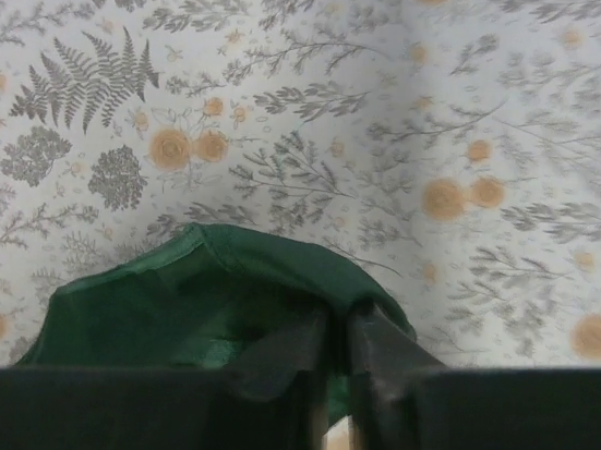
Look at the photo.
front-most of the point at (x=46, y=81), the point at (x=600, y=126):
the point at (x=600, y=126)
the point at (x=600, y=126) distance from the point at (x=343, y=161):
0.235 metres
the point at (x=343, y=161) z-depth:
0.439 metres
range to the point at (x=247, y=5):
0.460 metres
